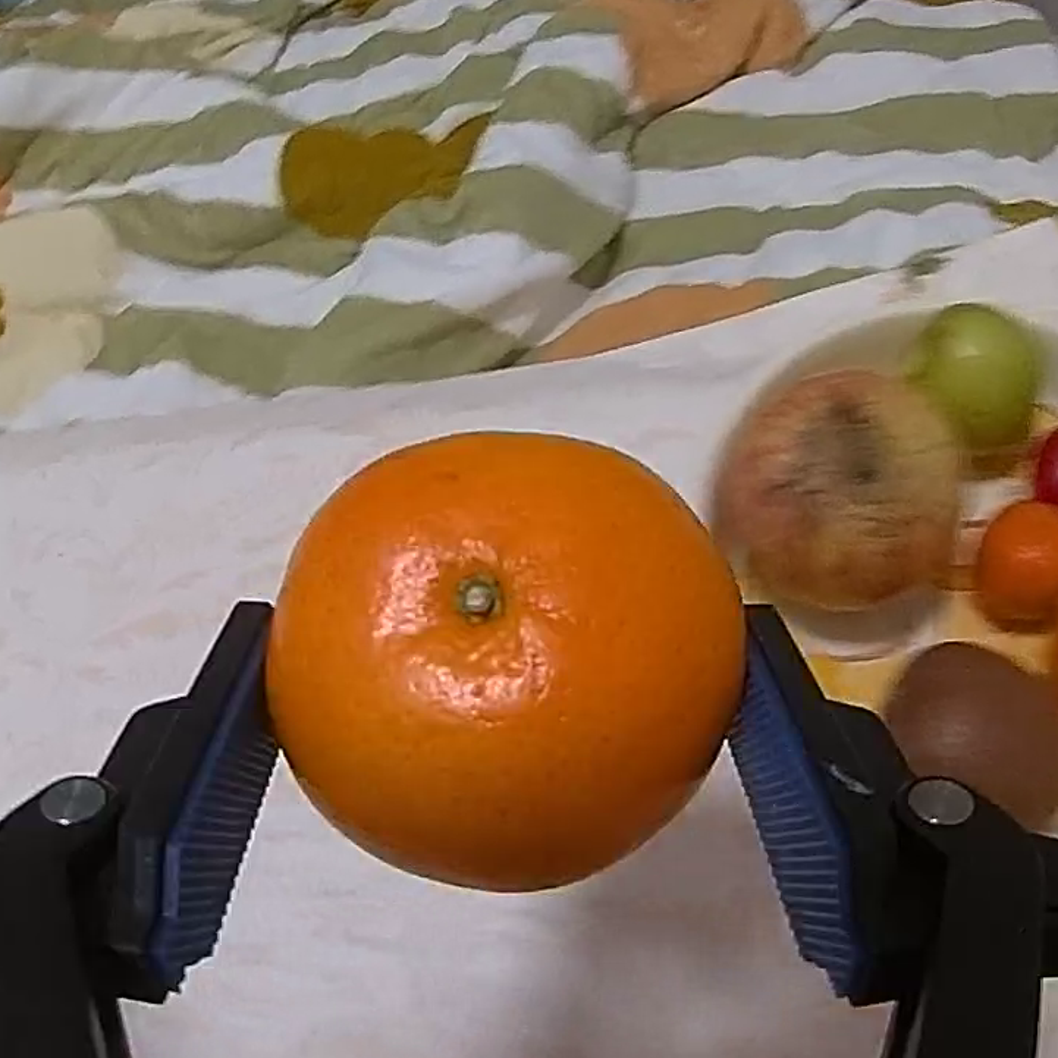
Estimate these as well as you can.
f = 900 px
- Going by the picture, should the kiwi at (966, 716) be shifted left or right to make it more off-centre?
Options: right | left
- right
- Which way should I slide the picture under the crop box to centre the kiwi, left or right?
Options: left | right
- left
